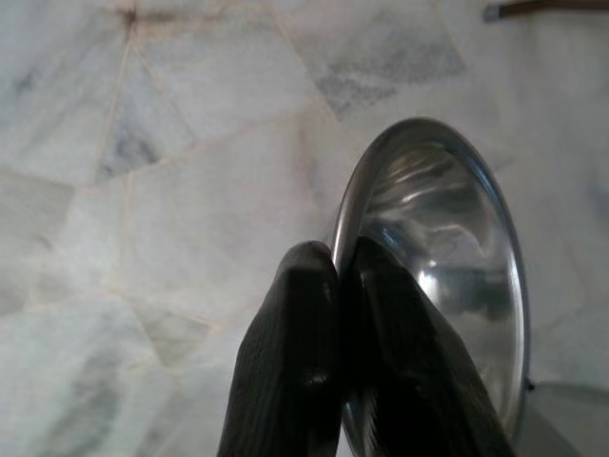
Point to the shiny silver bowl. Not visible? Then just say 'null'.
(447, 286)
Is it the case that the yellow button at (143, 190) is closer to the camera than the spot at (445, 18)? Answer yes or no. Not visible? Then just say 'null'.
null
What is the distance between the spot at (427, 251) and the spot at (255, 166), measured point to point?
around 54.0cm
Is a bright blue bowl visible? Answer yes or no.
no
Given 170cm, is the spot at (325, 65) nearer the camera than that? Answer yes or no.
yes
